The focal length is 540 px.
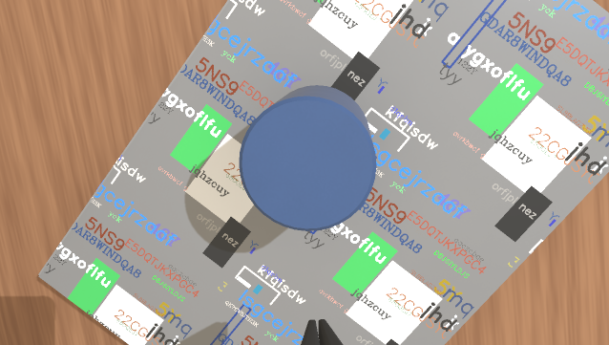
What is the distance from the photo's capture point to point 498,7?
8.52 inches

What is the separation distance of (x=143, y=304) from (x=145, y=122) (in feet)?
0.285

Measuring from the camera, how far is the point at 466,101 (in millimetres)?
225

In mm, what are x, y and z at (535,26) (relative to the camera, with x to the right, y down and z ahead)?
(92, -58, 217)

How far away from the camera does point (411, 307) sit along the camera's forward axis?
0.247 m

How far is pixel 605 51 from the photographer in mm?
217

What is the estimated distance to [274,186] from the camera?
18.1 centimetres

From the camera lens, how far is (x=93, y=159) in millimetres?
264

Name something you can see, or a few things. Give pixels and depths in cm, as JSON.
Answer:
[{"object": "cylinder", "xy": [308, 159], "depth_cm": 17.8}, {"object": "book", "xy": [448, 116], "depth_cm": 22.7}]

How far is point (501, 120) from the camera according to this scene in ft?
0.742

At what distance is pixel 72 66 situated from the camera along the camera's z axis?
25.4 cm

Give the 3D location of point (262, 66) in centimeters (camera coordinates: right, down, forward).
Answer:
(-1.8, -4.5, 22.9)

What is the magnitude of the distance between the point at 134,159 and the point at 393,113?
11.6 centimetres
